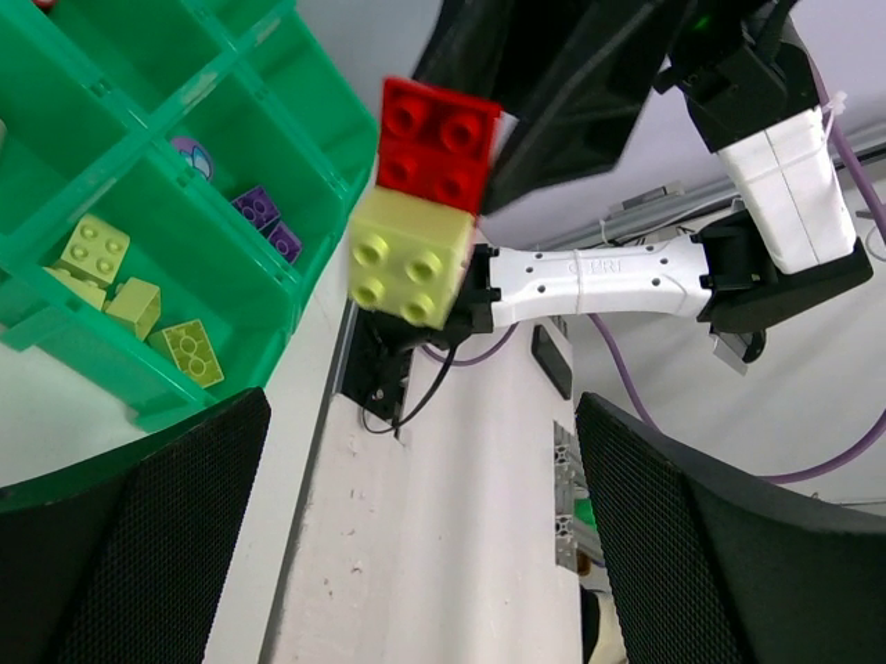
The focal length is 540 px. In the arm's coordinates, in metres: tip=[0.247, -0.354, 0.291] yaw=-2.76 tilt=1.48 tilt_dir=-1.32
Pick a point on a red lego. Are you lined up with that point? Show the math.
Red lego: pixel (435, 144)
Spot straight below the gripper: (20, 514)
Offset right in the image: about -0.026 m (measured in the arm's xy plane; from this camera angle, the point appears right of the landing spot)
Offset up in the image: about 0.060 m
Image right, in the arm's axes = (cos(yaw), sin(yaw)) = (cos(-2.76), sin(-2.76)) = (-0.928, -0.372)
Image up, in the arm's axes = (-sin(yaw), cos(yaw)) = (0.372, -0.928)
Move = offset right * image right + offset up * image up = -0.026 * (-0.928, -0.372) + 0.060 * (0.372, -0.928) = (0.046, -0.046) m
Target = tip + move = (0.247, -0.354) + (0.046, -0.046) = (0.293, -0.400) m
Length of the move = sqrt(0.046^2 + (-0.046)^2) = 0.065 m
Lined up (within 0.02 m)? 0.065 >= 0.02, so no
